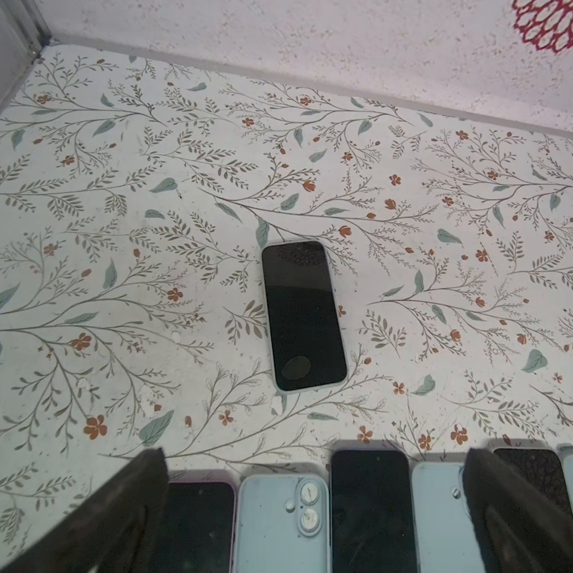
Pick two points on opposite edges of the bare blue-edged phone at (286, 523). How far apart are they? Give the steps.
Real size: about 7.6 cm
Edges: (237, 523), (329, 523)
Size in pixels = 329 - 237 = 92 px
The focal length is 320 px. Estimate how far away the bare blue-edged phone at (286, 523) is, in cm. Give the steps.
Distance from the camera = focal length * real size / size in pixels = 320 * 7.6 / 92 = 26.4 cm
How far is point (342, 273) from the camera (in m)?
0.365
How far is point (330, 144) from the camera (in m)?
0.442
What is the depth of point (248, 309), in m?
0.336
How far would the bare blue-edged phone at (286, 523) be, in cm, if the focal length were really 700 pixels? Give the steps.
Distance from the camera = focal length * real size / size in pixels = 700 * 7.6 / 92 = 57.8 cm
